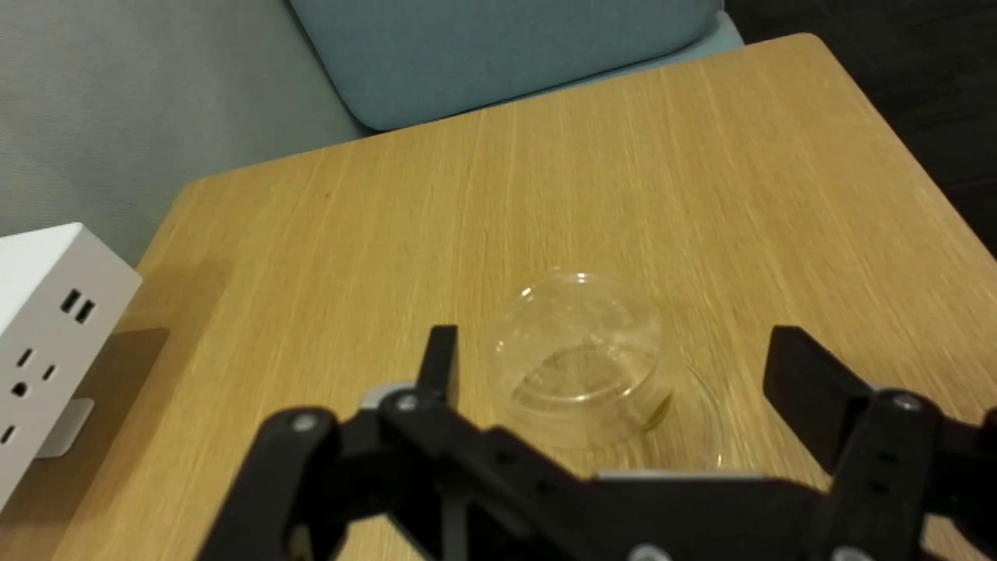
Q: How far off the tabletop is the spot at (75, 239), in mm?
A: 85
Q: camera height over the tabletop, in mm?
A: 221
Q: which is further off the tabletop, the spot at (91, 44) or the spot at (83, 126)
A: spot at (91, 44)
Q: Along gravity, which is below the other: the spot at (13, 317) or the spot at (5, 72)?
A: spot at (13, 317)
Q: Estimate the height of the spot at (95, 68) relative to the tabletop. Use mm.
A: 71
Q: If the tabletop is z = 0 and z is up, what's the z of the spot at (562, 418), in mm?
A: 0
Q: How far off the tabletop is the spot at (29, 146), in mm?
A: 67
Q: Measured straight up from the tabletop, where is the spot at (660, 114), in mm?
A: 0
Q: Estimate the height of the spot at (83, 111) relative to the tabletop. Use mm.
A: 56
